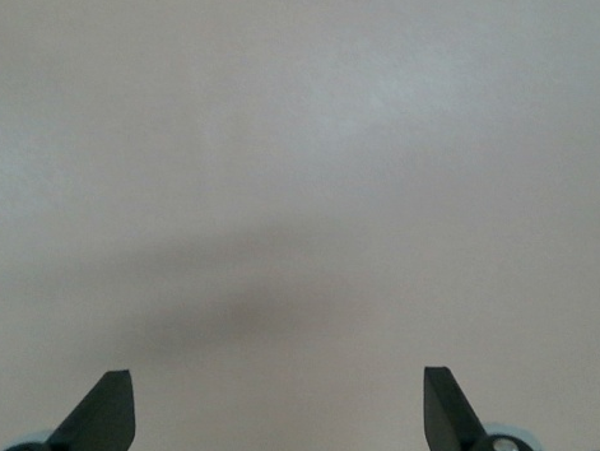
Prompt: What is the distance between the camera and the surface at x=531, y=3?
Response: approximately 50.9 cm

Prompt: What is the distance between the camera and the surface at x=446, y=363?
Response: approximately 56.7 cm

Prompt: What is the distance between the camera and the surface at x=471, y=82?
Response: approximately 52.3 cm

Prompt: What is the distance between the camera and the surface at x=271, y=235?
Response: approximately 55.5 cm

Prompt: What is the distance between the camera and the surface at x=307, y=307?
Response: approximately 56.5 cm

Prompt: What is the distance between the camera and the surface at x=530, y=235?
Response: approximately 54.3 cm

